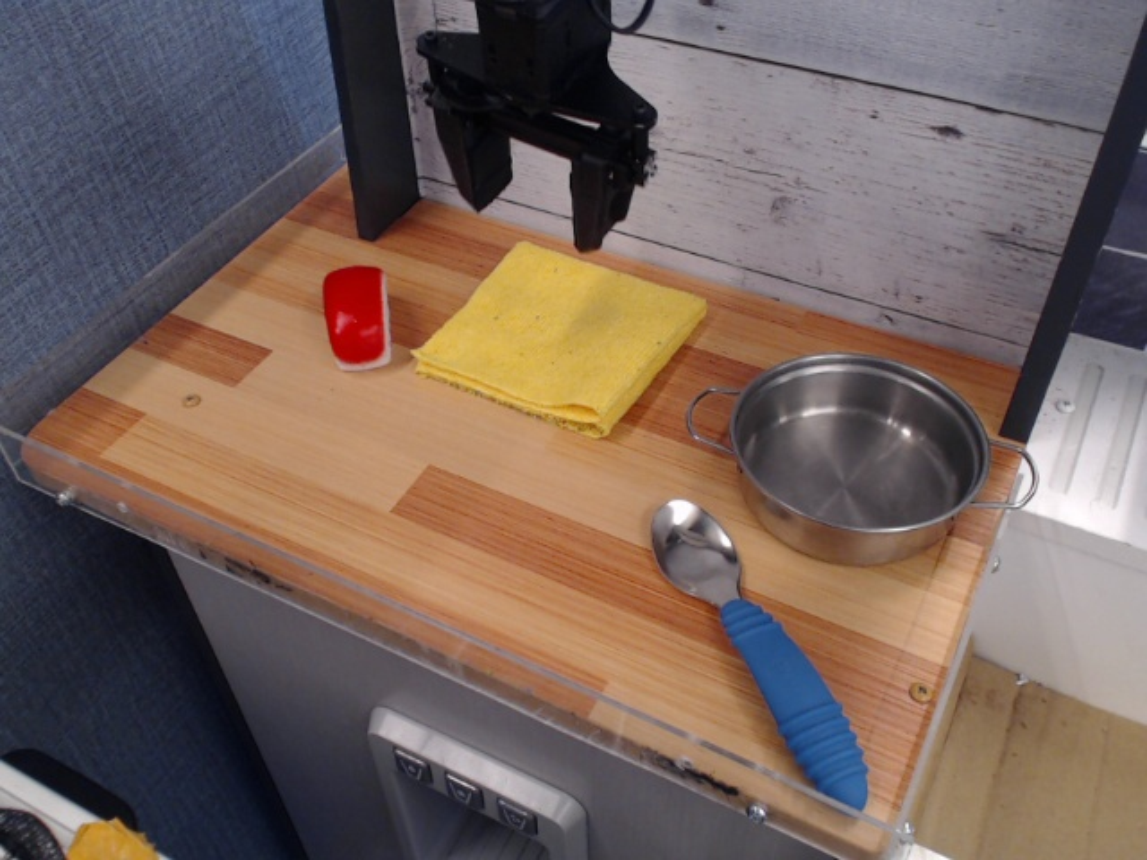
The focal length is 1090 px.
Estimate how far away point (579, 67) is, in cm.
39.7
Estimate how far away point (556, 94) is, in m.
0.391
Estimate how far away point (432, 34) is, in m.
0.417
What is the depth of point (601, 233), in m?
0.421
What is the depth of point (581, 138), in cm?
40.4
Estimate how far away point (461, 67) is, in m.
0.404
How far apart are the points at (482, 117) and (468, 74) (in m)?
0.023
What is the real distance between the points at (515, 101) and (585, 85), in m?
0.026
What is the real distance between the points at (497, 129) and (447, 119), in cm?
2.0
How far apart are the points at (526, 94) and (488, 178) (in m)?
0.066
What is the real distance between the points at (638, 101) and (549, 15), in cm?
4.4
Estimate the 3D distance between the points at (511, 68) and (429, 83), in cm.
5.7
